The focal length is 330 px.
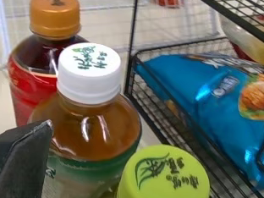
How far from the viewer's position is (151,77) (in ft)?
1.094

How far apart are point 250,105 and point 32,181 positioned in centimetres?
20.5

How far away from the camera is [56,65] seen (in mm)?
203

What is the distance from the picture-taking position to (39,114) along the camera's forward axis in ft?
0.570

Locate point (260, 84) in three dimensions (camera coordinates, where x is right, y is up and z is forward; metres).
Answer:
(0.106, 0.012, 0.273)

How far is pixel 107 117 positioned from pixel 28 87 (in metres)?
0.068

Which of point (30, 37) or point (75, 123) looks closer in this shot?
point (75, 123)

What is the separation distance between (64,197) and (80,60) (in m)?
0.075

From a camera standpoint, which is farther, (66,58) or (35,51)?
(35,51)

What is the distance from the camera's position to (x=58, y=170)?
168mm

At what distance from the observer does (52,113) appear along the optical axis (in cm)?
16.9

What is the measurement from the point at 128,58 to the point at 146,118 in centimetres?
6.6

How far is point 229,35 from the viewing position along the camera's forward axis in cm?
35.6

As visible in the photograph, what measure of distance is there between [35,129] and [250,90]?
0.213 meters

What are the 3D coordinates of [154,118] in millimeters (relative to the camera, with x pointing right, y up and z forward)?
(24, -21, 350)

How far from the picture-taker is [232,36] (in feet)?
1.159

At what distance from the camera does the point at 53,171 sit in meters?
0.171

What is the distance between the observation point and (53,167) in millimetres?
169

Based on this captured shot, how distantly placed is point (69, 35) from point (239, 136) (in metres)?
0.139

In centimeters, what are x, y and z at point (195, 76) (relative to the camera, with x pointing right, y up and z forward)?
(5.6, 2.0, 29.6)
